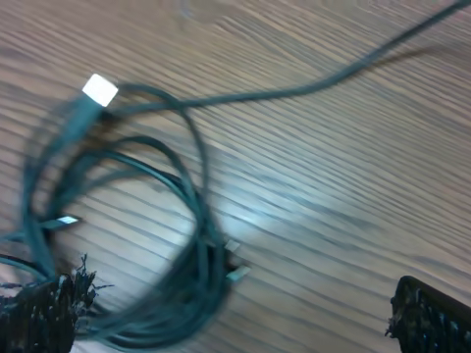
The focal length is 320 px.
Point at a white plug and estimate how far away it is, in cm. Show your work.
Location: (98, 90)
Edges: (92, 99), (107, 80)
Span in pixels = √((107 - 92)² + (99 - 80)²) = 24 px
True span ≈ 1.7 cm
Depth = focal length × true span / span in pixels = 320 × 1.7 / 24 = 22.7 cm
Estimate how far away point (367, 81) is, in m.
0.21
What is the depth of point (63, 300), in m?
0.09
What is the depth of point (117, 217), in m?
0.20
